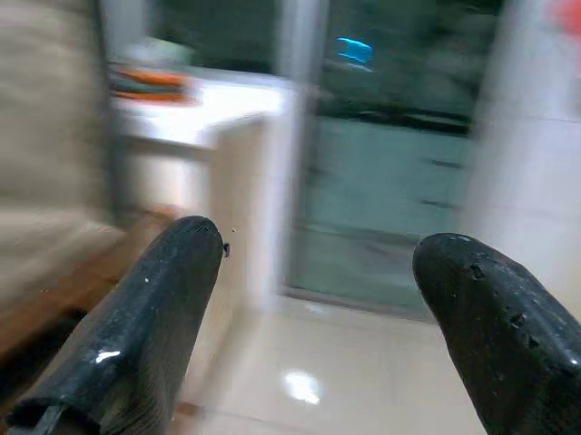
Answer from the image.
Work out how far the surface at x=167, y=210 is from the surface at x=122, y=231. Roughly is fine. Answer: Roughly 15 cm.
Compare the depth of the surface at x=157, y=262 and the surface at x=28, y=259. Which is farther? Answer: The surface at x=28, y=259 is the more distant one.
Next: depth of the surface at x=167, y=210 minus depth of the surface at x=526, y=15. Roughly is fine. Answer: Estimated -28 cm.
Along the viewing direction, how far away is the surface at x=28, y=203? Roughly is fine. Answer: 34 cm from the camera.
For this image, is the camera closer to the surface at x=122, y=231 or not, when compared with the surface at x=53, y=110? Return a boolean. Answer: False
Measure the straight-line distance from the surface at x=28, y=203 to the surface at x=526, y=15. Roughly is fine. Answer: Around 112 cm, point to point.
